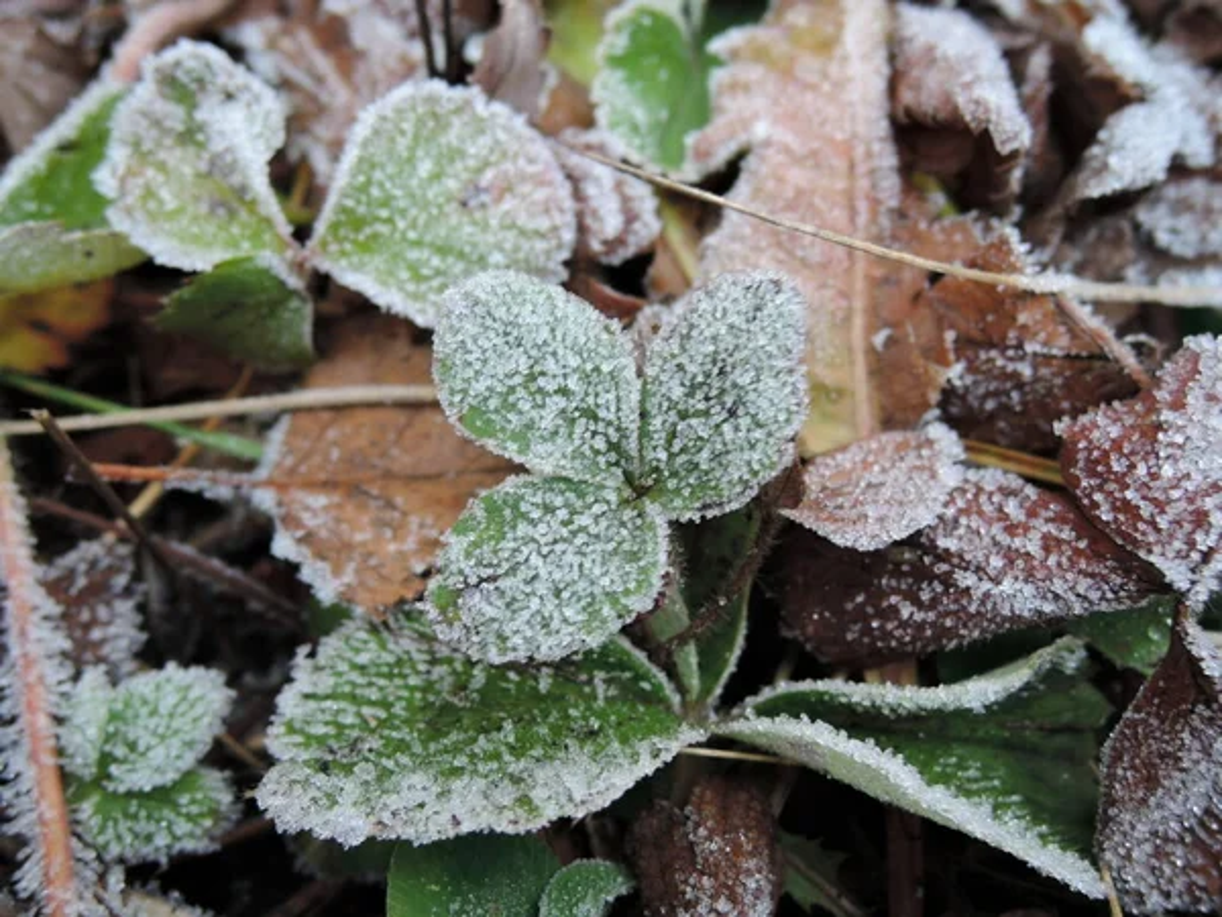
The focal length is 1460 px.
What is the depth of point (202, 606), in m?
0.173
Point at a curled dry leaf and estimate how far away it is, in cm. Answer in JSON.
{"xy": [958, 577], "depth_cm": 14.5}
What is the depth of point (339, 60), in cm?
19.2
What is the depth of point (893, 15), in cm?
18.2
